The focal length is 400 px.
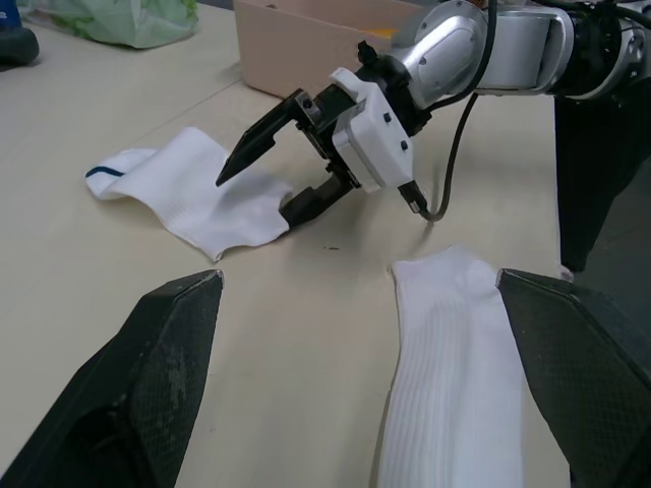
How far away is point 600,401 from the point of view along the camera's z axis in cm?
6.4

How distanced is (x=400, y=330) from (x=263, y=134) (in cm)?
15.5

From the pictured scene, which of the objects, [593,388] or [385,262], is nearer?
[593,388]

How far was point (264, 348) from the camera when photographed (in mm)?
234

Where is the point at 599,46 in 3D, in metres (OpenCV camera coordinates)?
(0.192, -0.139, 0.281)

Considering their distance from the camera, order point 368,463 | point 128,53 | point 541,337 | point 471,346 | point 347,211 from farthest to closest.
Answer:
point 128,53
point 347,211
point 471,346
point 368,463
point 541,337

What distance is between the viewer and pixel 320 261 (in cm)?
29.0

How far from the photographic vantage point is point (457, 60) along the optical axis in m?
0.26

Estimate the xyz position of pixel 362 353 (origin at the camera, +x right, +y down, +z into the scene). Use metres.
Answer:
(0.021, 0.065, 0.237)

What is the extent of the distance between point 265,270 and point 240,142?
0.293 feet

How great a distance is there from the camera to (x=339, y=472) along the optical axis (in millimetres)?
188

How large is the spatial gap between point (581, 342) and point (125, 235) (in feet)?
0.97

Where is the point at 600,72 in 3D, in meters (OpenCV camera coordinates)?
(0.197, -0.123, 0.287)

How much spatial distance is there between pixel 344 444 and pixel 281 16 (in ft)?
1.30

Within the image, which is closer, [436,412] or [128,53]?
[436,412]

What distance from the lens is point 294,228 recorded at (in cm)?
31.5

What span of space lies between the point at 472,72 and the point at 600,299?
0.791 ft

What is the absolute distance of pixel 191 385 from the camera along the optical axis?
7.7cm

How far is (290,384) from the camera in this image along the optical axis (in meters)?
0.22

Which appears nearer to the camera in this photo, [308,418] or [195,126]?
[308,418]

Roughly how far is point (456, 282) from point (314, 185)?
148 millimetres

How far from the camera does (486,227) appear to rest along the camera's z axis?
0.34 m

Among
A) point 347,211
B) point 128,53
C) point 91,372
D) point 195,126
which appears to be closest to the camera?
point 91,372
